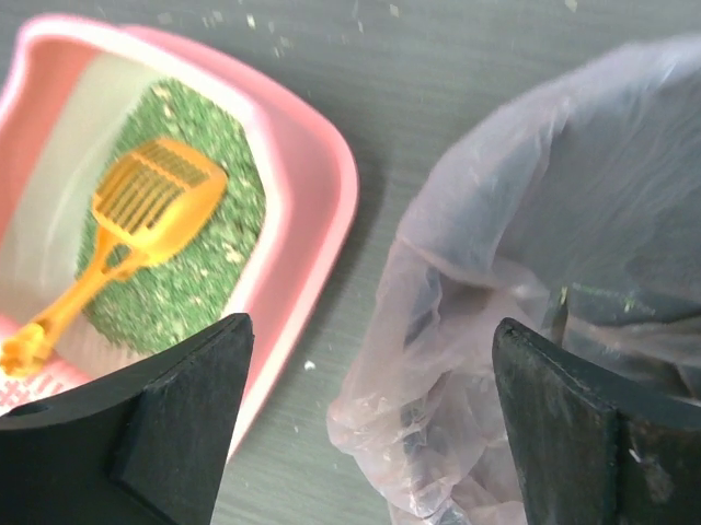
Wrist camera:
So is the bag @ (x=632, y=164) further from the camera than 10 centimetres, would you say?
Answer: yes
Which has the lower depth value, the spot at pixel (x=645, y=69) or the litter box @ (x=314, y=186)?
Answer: the spot at pixel (x=645, y=69)
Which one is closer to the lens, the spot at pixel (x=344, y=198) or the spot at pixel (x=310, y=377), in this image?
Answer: the spot at pixel (x=344, y=198)
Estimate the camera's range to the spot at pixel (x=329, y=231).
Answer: 35.3 centimetres
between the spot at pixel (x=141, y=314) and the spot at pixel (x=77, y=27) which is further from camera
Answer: the spot at pixel (x=141, y=314)
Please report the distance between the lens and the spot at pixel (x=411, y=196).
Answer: 42.3 centimetres
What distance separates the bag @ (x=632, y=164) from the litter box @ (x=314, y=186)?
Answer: 19.3 centimetres
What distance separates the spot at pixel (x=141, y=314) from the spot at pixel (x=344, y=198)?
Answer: 25.3 centimetres
